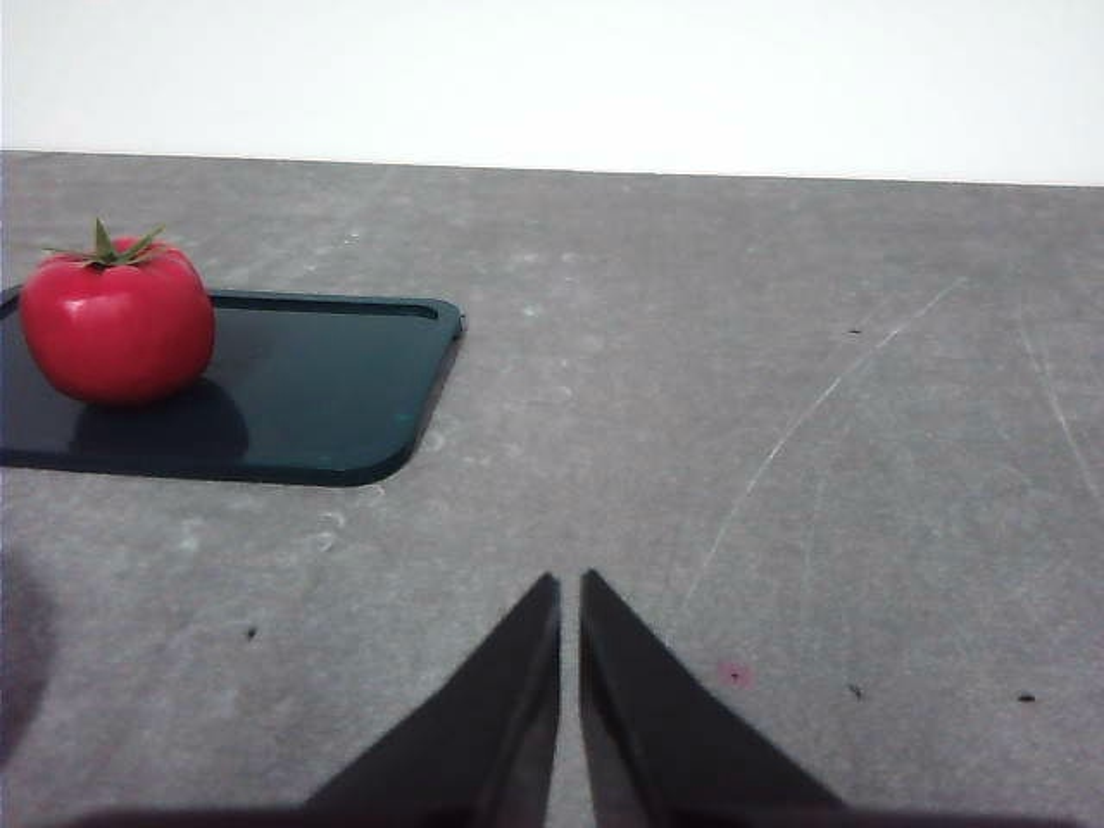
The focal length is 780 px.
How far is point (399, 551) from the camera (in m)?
0.293
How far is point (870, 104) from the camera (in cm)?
64.8
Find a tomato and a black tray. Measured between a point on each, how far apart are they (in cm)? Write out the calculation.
Tomato: pixel (116, 325), depth ≈ 32.5 cm
Black tray: pixel (328, 404), depth ≈ 36.8 cm
Difference across the image ≈ 8.1 cm
Depth difference = 36.8 − 32.5 = 4.3 cm
Distance = √(difference across the image² + depth difference²) = √(8.1² + 4.3²) = 9.2 cm
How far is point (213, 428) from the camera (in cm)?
35.0
